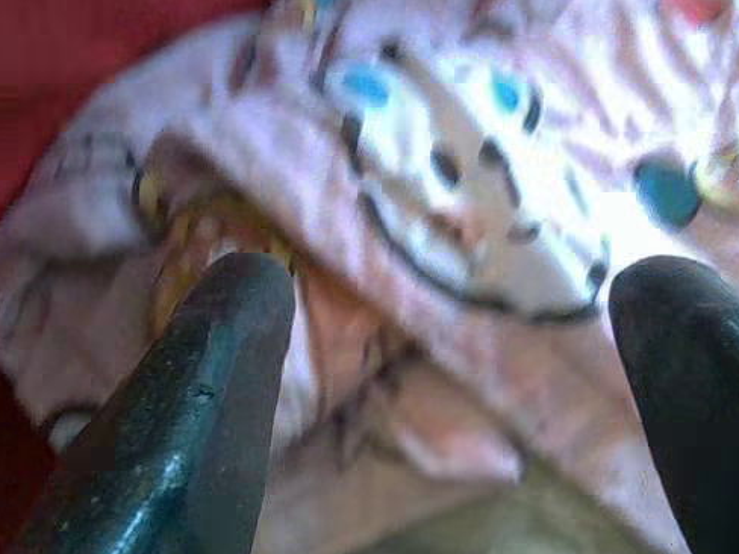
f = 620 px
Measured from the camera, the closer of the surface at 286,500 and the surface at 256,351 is the surface at 256,351.
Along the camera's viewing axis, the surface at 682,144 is 41.4 centimetres out.
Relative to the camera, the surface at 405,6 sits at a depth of 50.7 centimetres.
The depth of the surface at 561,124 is 39.7 centimetres.
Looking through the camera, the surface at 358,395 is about 32.8 centimetres away.
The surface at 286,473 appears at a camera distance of 33.6 centimetres.
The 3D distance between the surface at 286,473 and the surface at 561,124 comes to 27.7 centimetres.
